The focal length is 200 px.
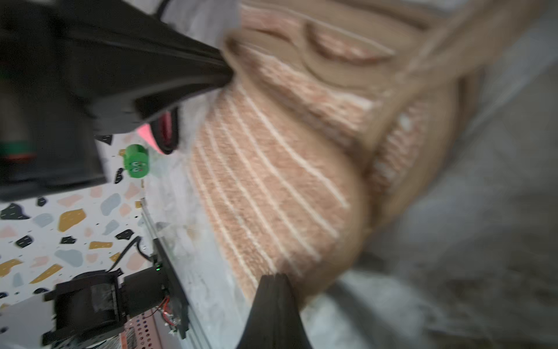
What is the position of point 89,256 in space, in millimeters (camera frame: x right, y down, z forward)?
(-512, 214, 537)

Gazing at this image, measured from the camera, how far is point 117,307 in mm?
297

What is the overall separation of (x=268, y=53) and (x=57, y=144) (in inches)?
3.30

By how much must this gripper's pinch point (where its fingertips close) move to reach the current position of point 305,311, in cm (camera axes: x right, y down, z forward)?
(1.6, 2.0, 1.2)

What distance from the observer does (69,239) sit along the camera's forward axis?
50.3cm

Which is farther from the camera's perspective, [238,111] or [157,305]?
[157,305]

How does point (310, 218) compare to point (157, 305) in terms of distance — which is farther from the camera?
point (157, 305)

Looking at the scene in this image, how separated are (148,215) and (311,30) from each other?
0.574 metres

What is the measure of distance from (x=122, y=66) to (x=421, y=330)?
141mm

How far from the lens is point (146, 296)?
32.4cm

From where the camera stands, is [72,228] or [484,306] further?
[72,228]

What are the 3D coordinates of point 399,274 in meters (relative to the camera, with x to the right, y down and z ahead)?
(0.044, 0.034, 0.069)

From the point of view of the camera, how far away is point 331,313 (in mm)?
94

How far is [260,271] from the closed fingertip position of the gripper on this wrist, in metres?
0.010

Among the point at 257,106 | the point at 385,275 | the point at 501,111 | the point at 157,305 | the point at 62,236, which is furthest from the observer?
the point at 62,236

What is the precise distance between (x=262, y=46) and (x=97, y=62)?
0.210 feet

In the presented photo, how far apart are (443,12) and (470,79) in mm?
19

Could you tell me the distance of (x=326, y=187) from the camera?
7.4cm

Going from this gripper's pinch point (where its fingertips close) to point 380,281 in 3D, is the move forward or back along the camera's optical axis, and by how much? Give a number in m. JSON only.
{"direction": "back", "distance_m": 0.021}

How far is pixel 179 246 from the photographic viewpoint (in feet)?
0.973

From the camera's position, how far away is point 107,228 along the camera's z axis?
1.804 feet

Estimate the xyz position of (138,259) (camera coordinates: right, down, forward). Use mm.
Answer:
(-430, 253, 617)

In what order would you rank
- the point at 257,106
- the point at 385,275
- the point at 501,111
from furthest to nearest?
the point at 257,106 → the point at 385,275 → the point at 501,111

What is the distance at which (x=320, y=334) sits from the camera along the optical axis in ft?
0.327

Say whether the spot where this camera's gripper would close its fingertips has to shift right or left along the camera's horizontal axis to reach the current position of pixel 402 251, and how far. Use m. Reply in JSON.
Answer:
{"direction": "right", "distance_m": 0.044}

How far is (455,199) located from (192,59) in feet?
0.382

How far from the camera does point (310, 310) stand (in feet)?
0.341
